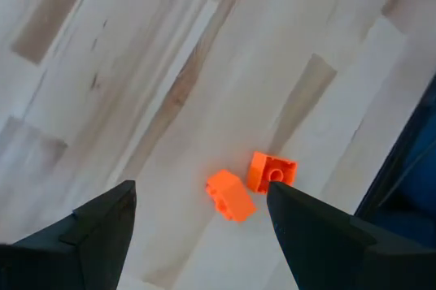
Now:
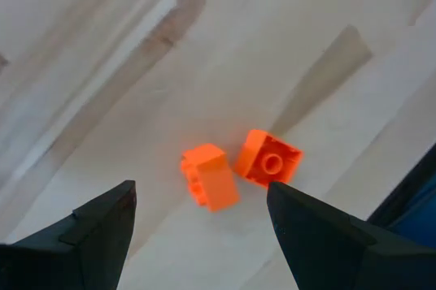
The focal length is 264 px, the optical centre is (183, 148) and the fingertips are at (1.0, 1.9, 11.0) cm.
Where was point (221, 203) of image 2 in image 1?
[243, 216]
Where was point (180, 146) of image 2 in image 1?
[202, 175]
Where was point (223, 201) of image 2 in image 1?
[244, 213]
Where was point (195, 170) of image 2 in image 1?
[218, 193]
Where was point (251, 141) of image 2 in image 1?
[256, 162]
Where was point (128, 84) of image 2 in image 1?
[155, 139]
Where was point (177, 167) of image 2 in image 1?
[204, 192]
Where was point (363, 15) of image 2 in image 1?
[322, 44]
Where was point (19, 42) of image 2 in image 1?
[73, 129]
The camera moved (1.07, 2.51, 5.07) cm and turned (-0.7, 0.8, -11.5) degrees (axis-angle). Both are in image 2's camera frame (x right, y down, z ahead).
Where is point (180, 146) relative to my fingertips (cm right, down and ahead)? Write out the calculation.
Same point in image 1: (202, 175)
Lens distortion: small
With the camera's turn undone = (202, 175) rotated by (0.7, -0.8, 11.5) degrees = (193, 175)
Disparity in y = 175 - 146 = 29 px
Pixels from centre = 175 - 148 = 27 px
Depth = (focal length * move down - pixels from centre * move ahead) / disparity = (264 * 2.51 - 27 * 5.07) / 29 = (662.64 - 136.89) / 29 = 525.75 / 29 = 18.1 cm
Right of the camera = (x - centre x) * depth / focal length = (180 - 183) * 18.1 / 264 = -0.2 cm
Down from the camera = (y - centre y) * depth / focal length = (146 - 148) * 18.1 / 264 = -0.1 cm
Offset = (right, down, depth) - fingertips = (-0.2, -0.1, 18.1) - (1.0, 1.9, 11.0) = (-1.2, -2.0, 7.1) cm
Between the fingers? no
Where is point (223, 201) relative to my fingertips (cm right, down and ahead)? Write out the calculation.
Same point in image 1: (244, 213)
Lens distortion: small
With the camera's turn undone = (244, 213) rotated by (0.7, -0.8, 11.5) degrees = (226, 220)
Disparity in y = 220 - 201 = 19 px
Pixels from centre = 220 - 148 = 72 px
Depth = (focal length * move down - pixels from centre * move ahead) / disparity = (264 * 2.51 - 72 * 5.07) / 19 = (662.64 - 365.04) / 19 = 297.6 / 19 = 15.7 cm
Right of the camera = (x - centre x) * depth / focal length = (223 - 183) * 15.7 / 264 = 2.4 cm
Down from the camera = (y - centre y) * depth / focal length = (201 - 148) * 15.7 / 264 = 3.2 cm
Offset = (right, down, depth) - fingertips = (2.4, 3.2, 15.7) - (1.0, 1.9, 11.0) = (1.4, 1.3, 4.7) cm
Between the fingers? no
